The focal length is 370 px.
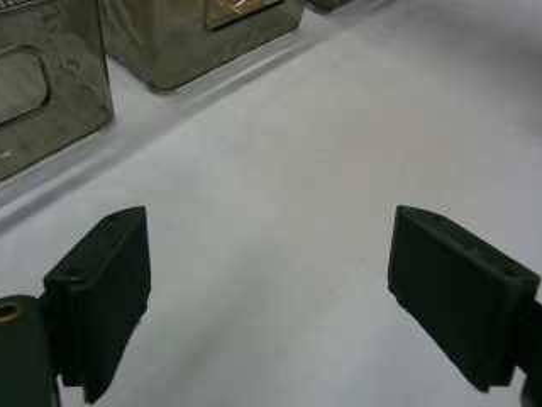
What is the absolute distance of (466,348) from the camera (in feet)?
0.256

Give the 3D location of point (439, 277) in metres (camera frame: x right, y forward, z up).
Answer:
(0.037, 0.084, -0.016)

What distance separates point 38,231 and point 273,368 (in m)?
0.118

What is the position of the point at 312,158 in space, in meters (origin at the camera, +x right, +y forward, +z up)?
(0.024, 0.220, 0.027)

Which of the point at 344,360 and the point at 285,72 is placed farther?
the point at 285,72

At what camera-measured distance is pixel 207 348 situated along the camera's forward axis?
0.145 metres

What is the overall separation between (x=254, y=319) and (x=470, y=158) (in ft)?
0.601

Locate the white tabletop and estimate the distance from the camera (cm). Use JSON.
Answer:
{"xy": [322, 170], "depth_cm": 21.6}

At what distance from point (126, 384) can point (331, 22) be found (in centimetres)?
31.2

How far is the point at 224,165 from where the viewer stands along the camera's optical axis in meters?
0.203

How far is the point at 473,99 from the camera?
0.965ft

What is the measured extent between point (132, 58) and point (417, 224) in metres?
0.197

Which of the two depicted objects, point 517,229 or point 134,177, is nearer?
point 134,177

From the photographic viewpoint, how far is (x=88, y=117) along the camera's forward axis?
0.185 meters

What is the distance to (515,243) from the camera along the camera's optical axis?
0.214 meters

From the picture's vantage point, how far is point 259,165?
208mm

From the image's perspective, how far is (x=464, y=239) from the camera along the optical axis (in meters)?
0.082

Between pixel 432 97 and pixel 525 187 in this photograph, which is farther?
pixel 432 97
